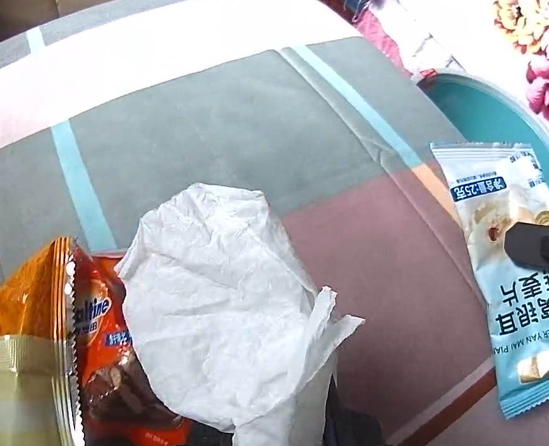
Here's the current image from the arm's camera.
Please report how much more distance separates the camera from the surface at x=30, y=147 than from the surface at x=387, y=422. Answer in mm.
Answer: Approximately 70 mm.
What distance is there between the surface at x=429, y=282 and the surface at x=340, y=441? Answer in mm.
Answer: Approximately 158 mm.
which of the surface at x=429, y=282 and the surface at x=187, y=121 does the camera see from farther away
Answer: The surface at x=187, y=121.
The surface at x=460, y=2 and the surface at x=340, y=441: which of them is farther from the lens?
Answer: The surface at x=460, y=2.
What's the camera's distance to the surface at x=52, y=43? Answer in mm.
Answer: Approximately 310 mm.
